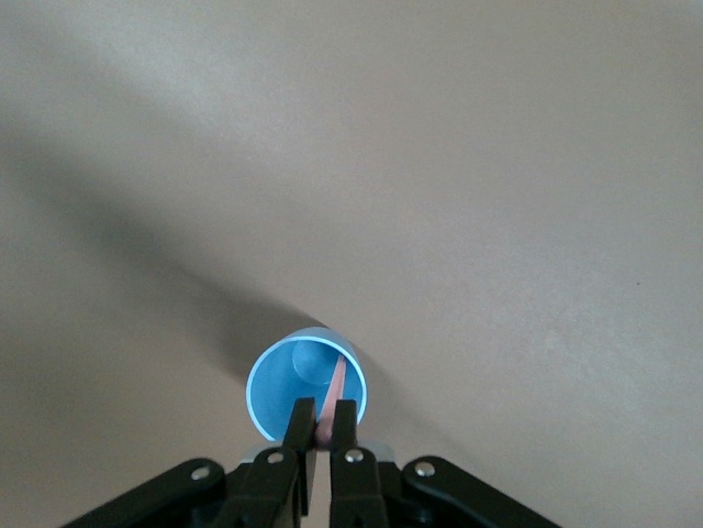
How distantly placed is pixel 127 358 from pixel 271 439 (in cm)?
18.0

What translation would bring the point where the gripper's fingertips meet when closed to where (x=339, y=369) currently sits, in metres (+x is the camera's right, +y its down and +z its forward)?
(0.003, -0.002, 0.076)

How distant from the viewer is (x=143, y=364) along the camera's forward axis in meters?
0.378

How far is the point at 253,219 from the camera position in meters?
0.375

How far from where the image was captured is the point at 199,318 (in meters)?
0.377

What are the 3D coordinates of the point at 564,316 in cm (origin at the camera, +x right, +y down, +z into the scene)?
(18.6, 4.5, 37.5)

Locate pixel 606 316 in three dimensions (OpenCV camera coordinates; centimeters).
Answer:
(22.5, 4.5, 37.5)

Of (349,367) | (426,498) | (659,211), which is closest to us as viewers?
(426,498)

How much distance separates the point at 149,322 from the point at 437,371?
10.23 inches

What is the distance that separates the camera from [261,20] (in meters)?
0.371

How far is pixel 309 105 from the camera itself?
372mm

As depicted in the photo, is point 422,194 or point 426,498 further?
point 422,194

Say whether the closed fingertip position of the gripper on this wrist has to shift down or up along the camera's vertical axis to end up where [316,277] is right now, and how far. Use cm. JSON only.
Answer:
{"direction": "up", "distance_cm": 4.9}

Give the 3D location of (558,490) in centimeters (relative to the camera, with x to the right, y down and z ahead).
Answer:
(18.4, 20.2, 37.9)

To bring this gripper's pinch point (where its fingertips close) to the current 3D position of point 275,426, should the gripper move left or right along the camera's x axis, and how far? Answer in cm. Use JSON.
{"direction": "left", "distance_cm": 4.4}

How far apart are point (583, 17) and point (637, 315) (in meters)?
0.267

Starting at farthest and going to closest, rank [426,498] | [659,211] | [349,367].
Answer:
[659,211], [349,367], [426,498]

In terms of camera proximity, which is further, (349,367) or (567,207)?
(567,207)

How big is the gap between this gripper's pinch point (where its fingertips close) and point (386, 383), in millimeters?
222

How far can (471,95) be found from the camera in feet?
1.219

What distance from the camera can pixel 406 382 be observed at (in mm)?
378

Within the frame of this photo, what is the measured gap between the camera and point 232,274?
376 millimetres

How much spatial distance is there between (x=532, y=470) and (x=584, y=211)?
235 mm

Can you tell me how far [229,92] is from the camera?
0.372 meters

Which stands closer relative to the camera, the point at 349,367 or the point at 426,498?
the point at 426,498

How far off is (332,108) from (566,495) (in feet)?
1.324

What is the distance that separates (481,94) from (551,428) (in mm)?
303
